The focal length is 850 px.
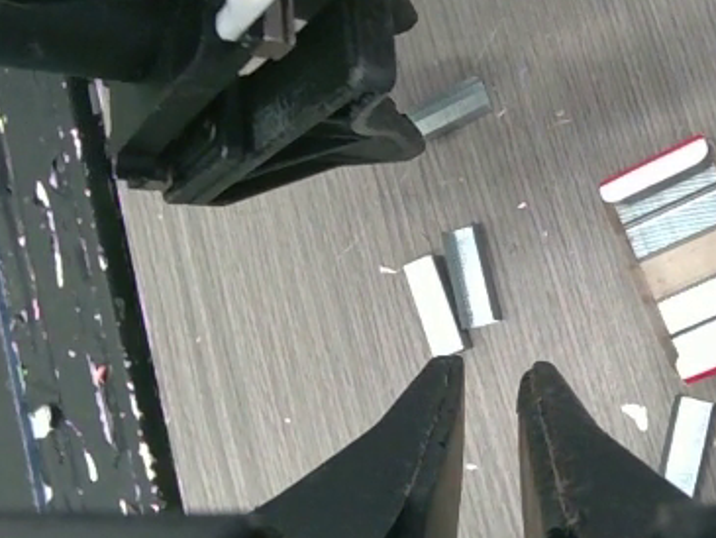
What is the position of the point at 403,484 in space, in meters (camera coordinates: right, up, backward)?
(0.005, -0.023, -0.090)

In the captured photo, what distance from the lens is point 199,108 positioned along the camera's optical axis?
20.0 cm

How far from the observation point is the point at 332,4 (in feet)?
0.569

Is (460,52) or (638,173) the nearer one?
(638,173)

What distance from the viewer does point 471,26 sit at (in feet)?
1.019

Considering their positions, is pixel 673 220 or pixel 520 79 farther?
pixel 520 79

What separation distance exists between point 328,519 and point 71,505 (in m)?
0.340

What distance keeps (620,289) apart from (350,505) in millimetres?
214

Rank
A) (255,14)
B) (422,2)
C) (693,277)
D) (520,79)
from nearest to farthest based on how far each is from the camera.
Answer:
(255,14), (693,277), (520,79), (422,2)

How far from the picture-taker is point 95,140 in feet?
1.308

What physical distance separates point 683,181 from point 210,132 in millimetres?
149

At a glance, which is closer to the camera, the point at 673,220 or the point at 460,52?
the point at 673,220

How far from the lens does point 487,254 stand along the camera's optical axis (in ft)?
0.991

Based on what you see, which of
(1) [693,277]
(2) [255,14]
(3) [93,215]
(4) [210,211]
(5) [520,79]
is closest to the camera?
(2) [255,14]

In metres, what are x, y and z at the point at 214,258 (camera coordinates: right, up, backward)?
(-0.056, 0.004, -0.361)

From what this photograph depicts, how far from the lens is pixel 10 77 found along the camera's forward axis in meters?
0.422

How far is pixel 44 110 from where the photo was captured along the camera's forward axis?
0.411m

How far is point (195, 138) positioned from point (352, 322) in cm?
12.3

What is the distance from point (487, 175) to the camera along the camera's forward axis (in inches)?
11.97

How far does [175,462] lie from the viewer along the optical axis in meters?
0.364

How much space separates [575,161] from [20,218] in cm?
26.0

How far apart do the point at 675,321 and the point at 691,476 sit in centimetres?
5.0

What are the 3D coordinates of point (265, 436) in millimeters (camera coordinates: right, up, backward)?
(-34, -66, -344)
